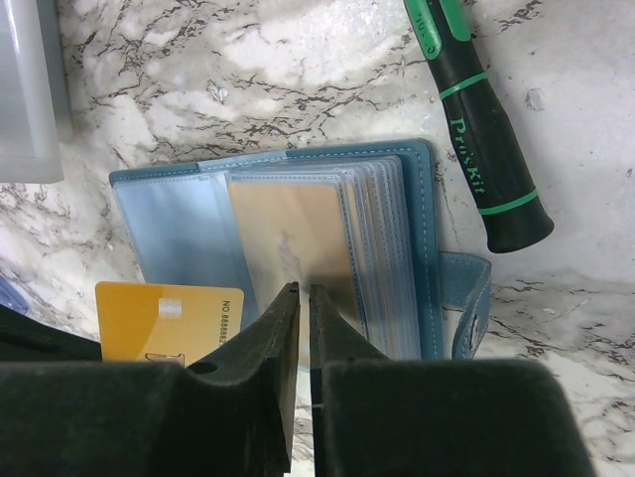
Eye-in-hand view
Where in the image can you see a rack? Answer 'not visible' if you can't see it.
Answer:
not visible
What depth does the camera see the open card holder at column 169, row 228 at? Tell me briefly. Answer 'not visible' if you can't see it.
Answer:
Close to 7.1 inches.
I want to know how far the spot at pixel column 608, row 426 is from the yellow credit card at column 169, row 318. Tell me briefly. Answer 'not visible' if you can't see it.
Answer:
They're about 6.5 inches apart.
